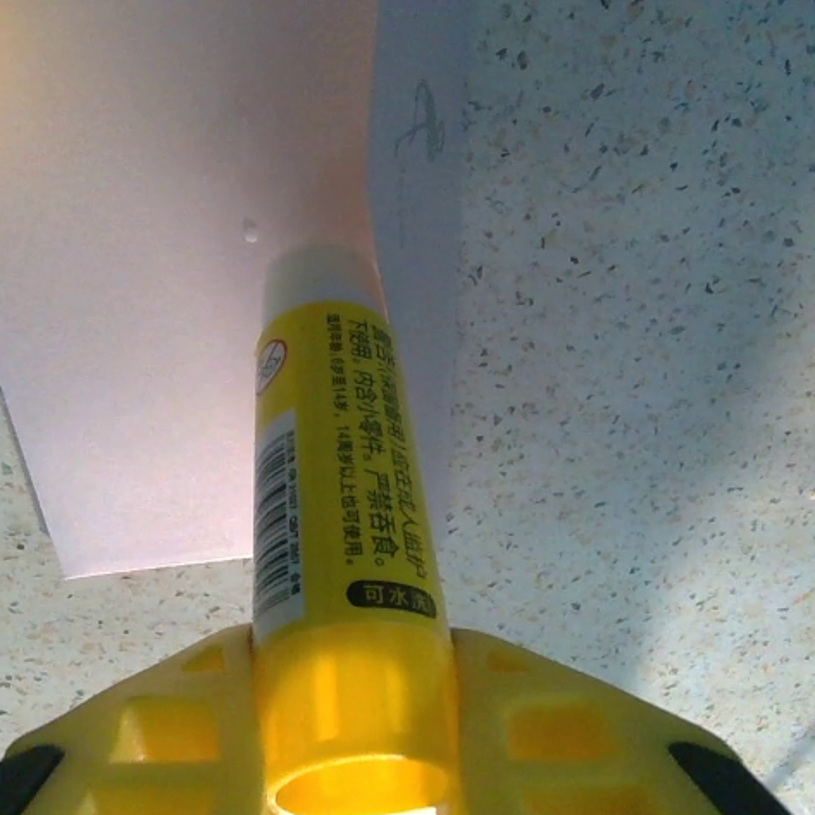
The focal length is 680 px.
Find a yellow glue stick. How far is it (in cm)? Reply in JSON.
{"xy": [355, 679], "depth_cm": 7.2}
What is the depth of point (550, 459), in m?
0.198
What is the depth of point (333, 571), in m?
0.079
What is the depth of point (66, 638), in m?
0.205
